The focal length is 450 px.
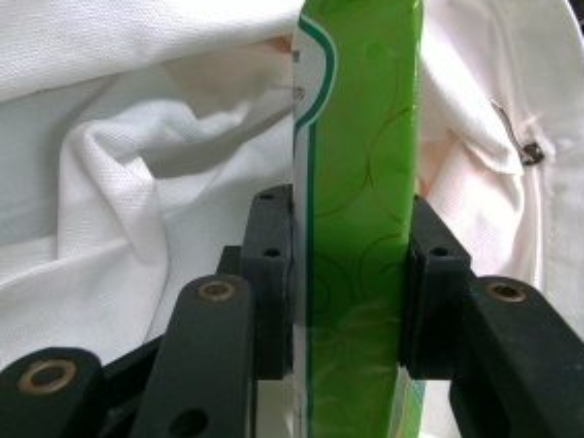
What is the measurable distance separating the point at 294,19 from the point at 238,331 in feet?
0.397

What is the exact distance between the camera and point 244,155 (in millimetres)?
168

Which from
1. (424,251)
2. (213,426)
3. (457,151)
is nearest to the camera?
(213,426)

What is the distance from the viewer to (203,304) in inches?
2.82

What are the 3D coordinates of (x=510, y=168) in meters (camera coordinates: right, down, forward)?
(0.088, -0.020, 0.177)

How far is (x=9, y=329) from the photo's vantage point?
11.2 centimetres

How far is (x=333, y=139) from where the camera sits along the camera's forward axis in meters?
0.079

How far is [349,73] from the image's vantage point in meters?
0.076

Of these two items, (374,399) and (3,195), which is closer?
(374,399)

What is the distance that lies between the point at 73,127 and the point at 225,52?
0.062 metres

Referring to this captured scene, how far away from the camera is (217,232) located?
148 mm

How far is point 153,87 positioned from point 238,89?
37mm

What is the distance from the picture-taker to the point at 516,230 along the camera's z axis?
0.604 ft

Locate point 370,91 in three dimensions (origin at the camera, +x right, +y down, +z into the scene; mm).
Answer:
(14, -22, 77)

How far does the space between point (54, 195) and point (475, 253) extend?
0.155 metres

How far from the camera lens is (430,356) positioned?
0.280 feet

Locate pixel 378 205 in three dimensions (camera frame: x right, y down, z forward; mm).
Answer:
(16, -2, 82)

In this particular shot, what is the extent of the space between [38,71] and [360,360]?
99 millimetres

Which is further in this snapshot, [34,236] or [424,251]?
[34,236]

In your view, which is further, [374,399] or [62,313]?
[62,313]

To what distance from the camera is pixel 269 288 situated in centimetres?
8.2

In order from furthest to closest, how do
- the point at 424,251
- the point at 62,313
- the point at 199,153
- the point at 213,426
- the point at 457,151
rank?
the point at 457,151
the point at 199,153
the point at 62,313
the point at 424,251
the point at 213,426

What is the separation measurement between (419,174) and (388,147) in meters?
0.129
